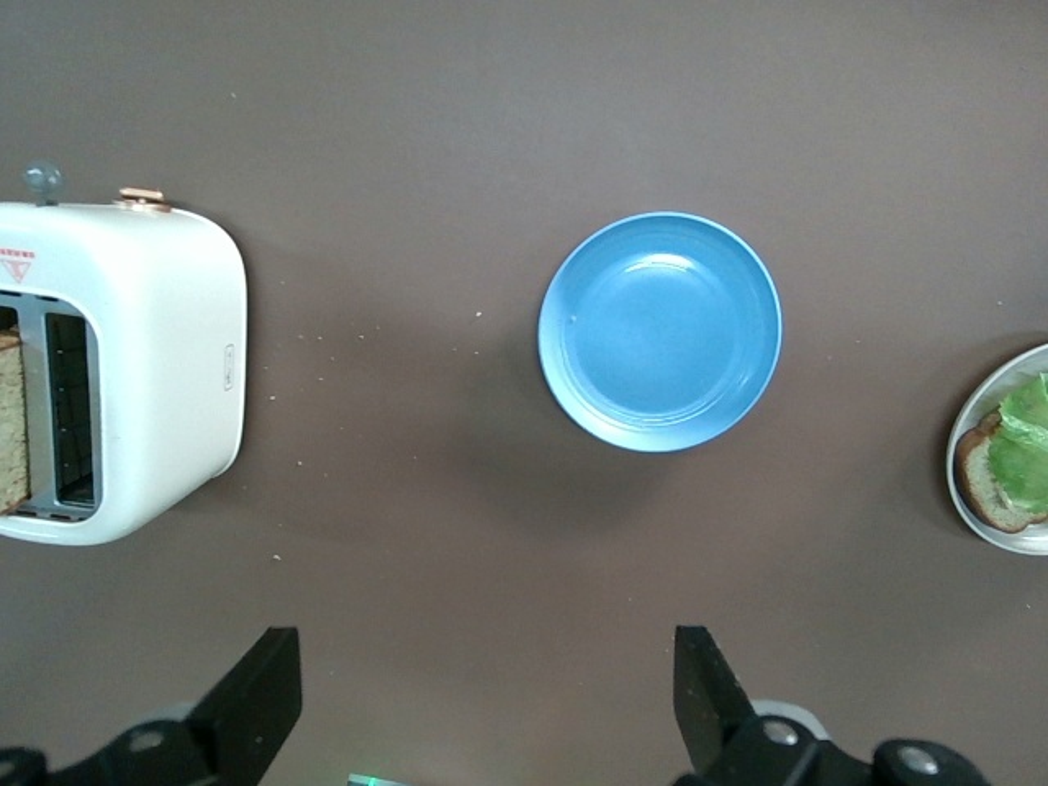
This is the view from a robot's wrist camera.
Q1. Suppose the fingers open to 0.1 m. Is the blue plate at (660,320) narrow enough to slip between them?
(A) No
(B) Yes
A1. A

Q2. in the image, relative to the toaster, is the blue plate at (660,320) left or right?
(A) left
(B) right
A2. B

